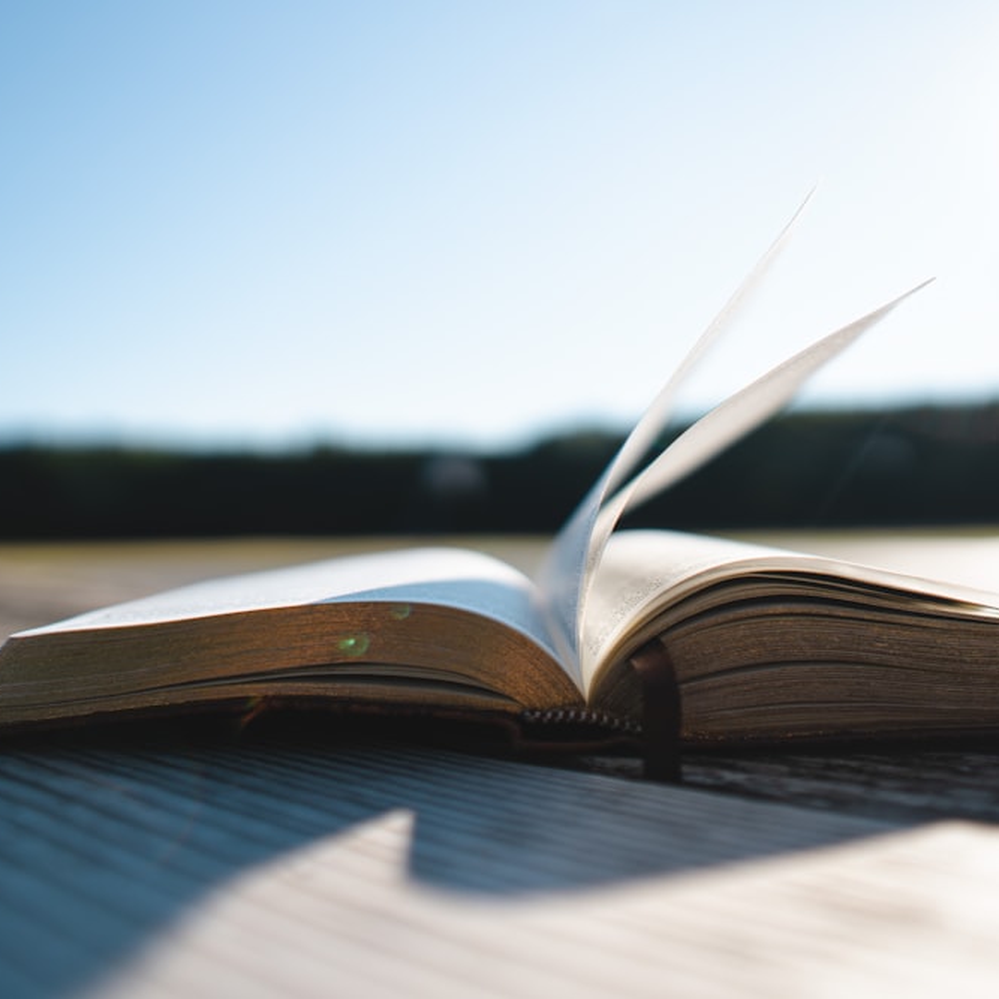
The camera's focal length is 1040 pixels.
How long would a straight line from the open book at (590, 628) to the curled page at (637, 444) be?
4 cm
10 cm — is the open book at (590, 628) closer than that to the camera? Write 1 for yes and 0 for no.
0
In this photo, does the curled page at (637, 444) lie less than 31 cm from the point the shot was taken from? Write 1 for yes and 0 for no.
1
